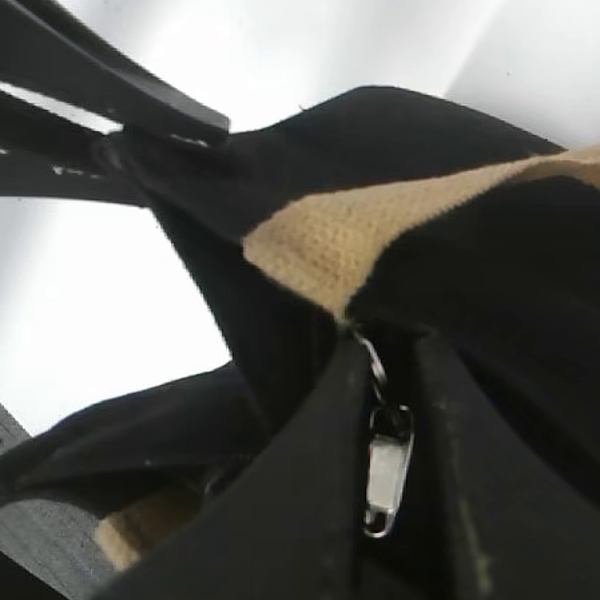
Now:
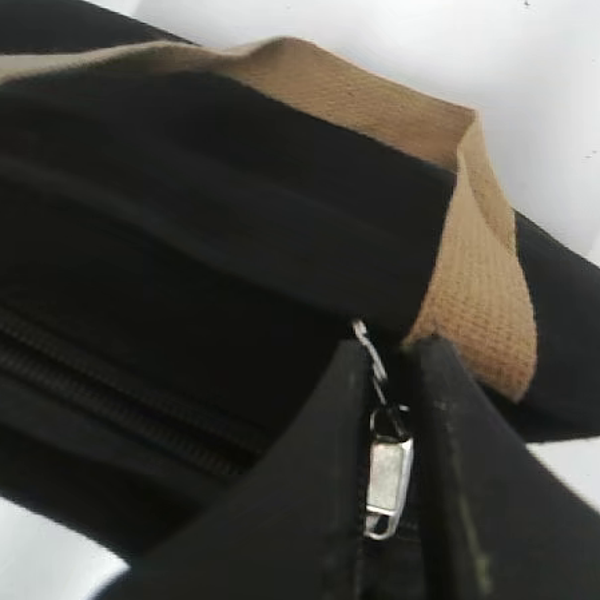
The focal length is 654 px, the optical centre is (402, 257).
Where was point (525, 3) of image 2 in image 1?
out of view
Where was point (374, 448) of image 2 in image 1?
moved
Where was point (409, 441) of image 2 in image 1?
moved
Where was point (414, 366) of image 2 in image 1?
on the gripper
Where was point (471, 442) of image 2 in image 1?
on the gripper
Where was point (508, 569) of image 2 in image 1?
on the gripper
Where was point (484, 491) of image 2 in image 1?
on the gripper
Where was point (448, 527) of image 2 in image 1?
on the gripper
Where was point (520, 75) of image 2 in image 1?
out of view
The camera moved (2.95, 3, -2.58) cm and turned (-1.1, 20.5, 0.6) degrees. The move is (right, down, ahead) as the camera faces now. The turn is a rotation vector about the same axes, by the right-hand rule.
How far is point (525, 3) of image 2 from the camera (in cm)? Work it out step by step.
In image 1: out of view, so can't triangulate
Depth by eye ≈ 28.9 cm
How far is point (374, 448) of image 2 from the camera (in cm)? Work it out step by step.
In image 1: it moved, so can't triangulate
Depth by eye ≈ 10.9 cm
